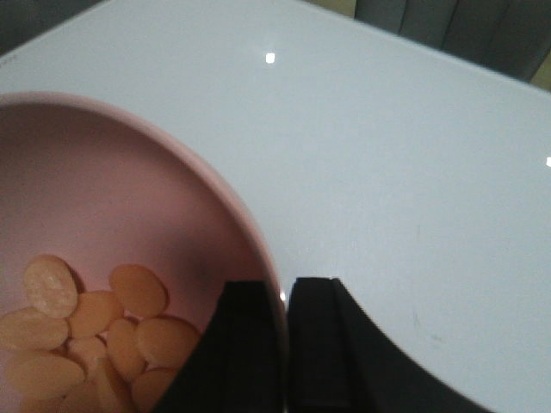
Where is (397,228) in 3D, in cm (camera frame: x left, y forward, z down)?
(-12.8, 43.9, 3.3)

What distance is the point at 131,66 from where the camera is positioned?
2.049 feet

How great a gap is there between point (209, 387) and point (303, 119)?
0.496 meters

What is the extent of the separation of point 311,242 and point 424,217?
4.87 inches

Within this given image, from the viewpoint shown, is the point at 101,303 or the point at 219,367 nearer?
the point at 219,367

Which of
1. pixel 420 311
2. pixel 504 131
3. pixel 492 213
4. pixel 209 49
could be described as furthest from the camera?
pixel 209 49

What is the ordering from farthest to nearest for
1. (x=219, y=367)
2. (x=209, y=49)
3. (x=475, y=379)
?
1. (x=209, y=49)
2. (x=475, y=379)
3. (x=219, y=367)

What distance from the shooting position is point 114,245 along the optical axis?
0.161m

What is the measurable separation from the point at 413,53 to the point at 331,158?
255 mm

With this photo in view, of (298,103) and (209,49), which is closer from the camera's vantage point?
(298,103)

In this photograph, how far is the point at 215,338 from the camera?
88mm

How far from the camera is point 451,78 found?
0.596 metres

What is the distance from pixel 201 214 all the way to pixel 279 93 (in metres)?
0.459

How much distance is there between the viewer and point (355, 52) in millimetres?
639

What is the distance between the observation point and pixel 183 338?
15.8 cm

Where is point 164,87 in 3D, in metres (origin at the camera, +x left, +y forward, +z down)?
(0.152, 0.593, -0.152)

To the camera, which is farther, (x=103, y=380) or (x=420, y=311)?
(x=420, y=311)

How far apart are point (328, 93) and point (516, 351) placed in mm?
373

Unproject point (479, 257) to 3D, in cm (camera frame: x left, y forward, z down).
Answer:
(-20.1, 41.7, 6.0)

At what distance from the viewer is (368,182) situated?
478 mm

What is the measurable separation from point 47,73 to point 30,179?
0.556 m

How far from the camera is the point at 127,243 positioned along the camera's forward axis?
0.526ft

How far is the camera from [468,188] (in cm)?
47.1
